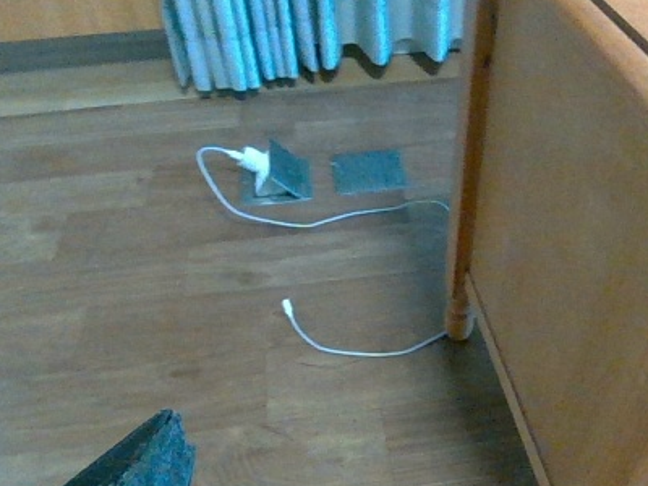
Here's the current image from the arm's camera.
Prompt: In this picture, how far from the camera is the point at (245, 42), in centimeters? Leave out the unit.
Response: 134

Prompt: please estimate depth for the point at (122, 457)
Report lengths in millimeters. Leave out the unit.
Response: 85

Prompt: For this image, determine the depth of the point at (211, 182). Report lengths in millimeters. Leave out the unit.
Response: 1168

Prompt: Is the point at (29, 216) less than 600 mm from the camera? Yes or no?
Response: no

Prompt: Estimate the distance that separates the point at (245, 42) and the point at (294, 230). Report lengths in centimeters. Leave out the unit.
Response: 48

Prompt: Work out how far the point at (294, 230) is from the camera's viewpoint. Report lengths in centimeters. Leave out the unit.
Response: 105

